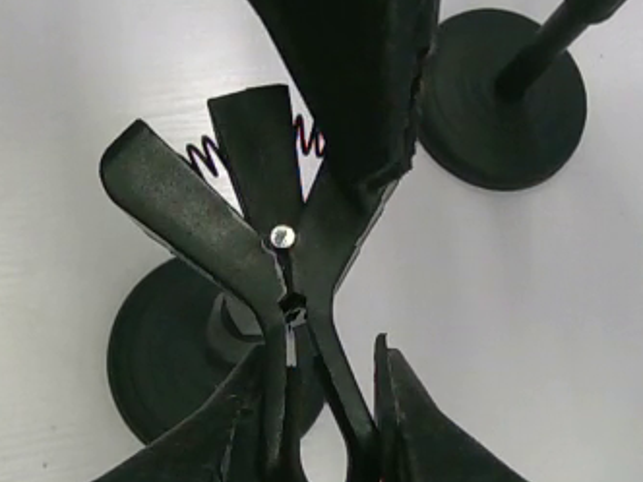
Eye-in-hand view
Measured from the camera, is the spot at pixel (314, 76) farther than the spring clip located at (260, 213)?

no

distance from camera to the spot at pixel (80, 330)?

around 37.1 cm

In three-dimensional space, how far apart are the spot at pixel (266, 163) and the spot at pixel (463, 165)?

around 30.7 cm

